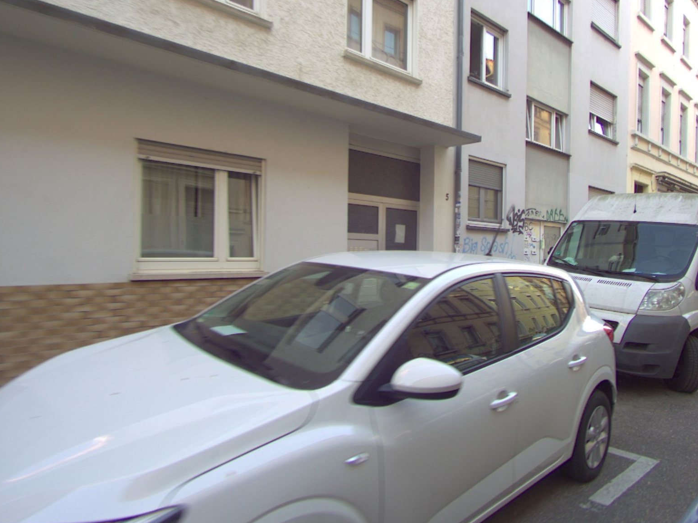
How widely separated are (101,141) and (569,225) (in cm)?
631

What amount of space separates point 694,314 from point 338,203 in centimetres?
454

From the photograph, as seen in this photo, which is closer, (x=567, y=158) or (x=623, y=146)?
(x=567, y=158)

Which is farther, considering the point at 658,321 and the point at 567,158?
the point at 567,158

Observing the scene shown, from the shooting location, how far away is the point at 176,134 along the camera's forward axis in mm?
4993

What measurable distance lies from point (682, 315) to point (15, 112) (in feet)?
23.1

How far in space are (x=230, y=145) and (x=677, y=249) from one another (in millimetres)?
6256

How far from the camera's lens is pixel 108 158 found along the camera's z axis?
181 inches

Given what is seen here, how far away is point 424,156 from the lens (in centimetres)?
782

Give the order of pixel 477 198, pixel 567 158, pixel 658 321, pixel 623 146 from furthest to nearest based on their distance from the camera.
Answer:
pixel 623 146, pixel 567 158, pixel 477 198, pixel 658 321

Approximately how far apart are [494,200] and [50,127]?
7442mm

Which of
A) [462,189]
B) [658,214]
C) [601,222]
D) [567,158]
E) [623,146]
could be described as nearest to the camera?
[658,214]

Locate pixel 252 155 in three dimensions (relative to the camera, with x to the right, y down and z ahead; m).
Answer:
(-1.19, -1.26, 5.57)

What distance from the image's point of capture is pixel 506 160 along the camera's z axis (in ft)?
29.6

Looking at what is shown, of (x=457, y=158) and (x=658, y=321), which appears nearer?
(x=658, y=321)

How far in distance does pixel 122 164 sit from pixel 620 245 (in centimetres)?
704

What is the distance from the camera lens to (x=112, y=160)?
4628 millimetres

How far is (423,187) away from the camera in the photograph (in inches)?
308

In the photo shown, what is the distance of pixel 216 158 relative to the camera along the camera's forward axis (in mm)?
5332

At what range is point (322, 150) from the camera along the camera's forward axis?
6.20 meters

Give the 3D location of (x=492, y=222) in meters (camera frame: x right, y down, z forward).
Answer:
(2.86, -0.76, 8.85)

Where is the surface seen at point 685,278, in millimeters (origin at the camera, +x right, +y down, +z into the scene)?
(3950, 194, 5138)

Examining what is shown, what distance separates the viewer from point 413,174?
791 cm
